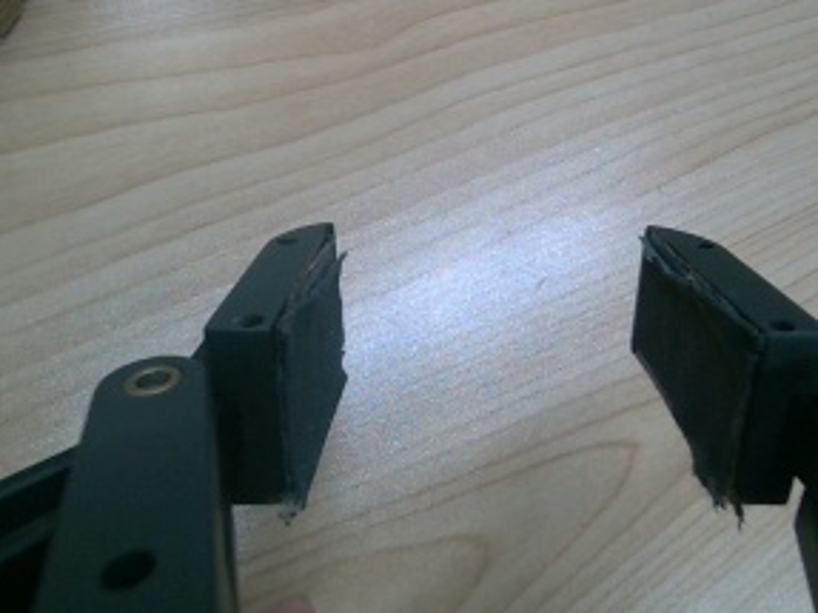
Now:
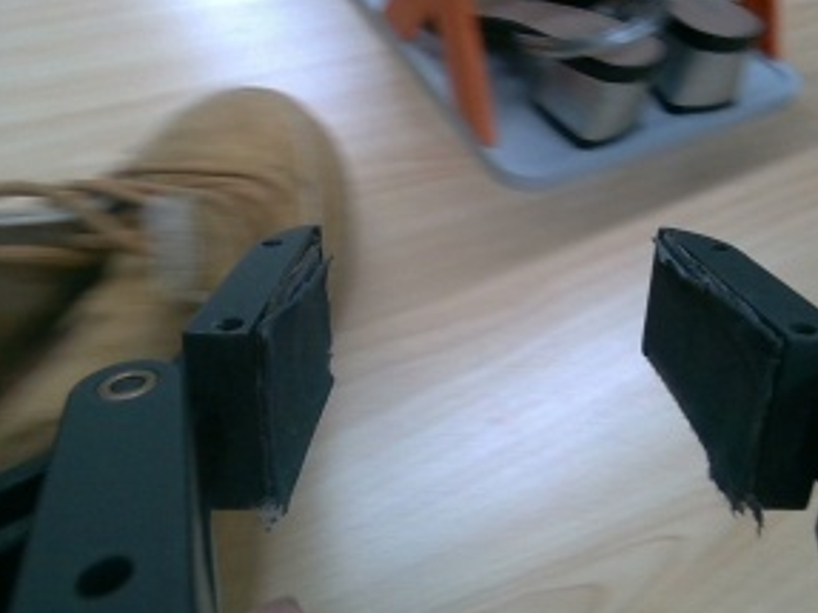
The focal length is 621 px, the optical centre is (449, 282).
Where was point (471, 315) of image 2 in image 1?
[283, 56]
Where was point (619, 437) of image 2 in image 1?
[533, 273]
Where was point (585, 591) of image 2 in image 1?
[453, 547]
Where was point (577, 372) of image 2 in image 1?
[466, 162]
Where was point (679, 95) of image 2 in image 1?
out of view
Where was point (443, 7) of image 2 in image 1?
out of view
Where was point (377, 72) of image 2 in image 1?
out of view
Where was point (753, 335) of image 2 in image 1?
on the gripper
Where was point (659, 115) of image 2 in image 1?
out of view
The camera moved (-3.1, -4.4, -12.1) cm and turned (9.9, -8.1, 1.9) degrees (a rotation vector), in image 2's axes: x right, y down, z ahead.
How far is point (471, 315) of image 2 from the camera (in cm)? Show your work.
Same point in image 1: (283, 56)
Lens distortion: small
Corrected for the turn = (283, 56) rotated by (-9.9, 8.1, -1.9) degrees = (374, 180)
Disparity in y = 180 - 315 = -135 px
Pixels from centre = 180 - 282 = -102 px
Depth = (focal length * move down - pixels from centre * move ahead) / disparity = (621 * (-4.4) - (-102) * (-12.1)) / (-135) = (-2732.4 - 1234.2) / (-135) = -3966.6 / (-135) = 29.4 cm
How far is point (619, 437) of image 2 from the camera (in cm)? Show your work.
Same point in image 1: (533, 273)
Lens distortion: small
Corrected for the turn = (533, 273) rotated by (-9.9, 8.1, -1.9) degrees = (628, 378)
Disparity in y = 378 - 437 = -59 px
Pixels from centre = 378 - 282 = 96 px
Depth = (focal length * move down - pixels from centre * move ahead) / disparity = (621 * (-4.4) - 96 * (-12.1)) / (-59) = (-2732.4 - (-1161.6)) / (-59) = -1570.8 / (-59) = 26.6 cm
